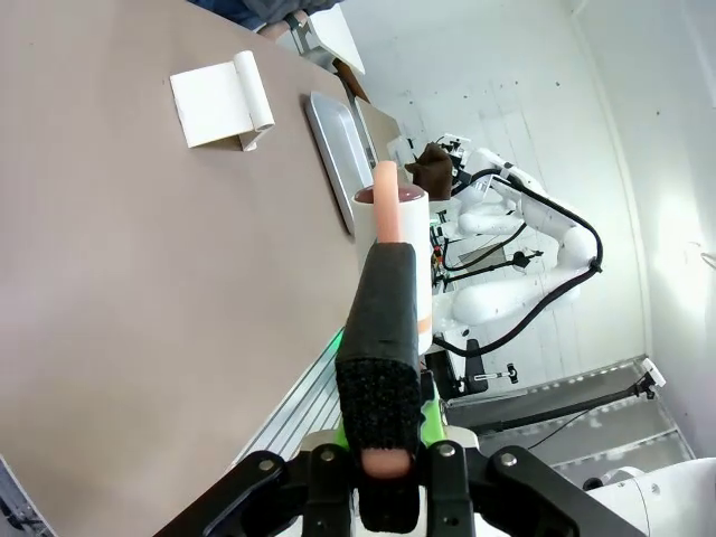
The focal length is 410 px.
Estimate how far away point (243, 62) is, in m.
0.450
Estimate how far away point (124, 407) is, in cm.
28.6
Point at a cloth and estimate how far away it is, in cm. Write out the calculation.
Position in the image: (431, 170)
Edge pixels: (420, 156), (450, 188)
Size in the image = √((450 - 420)² + (188 - 156)²) = 44 px
Real size ≈ 10.9 cm
Distance from the camera = focal length · real size / size in the image = 410 · 10.9 / 44 = 101.6 cm
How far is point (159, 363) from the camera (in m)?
0.337
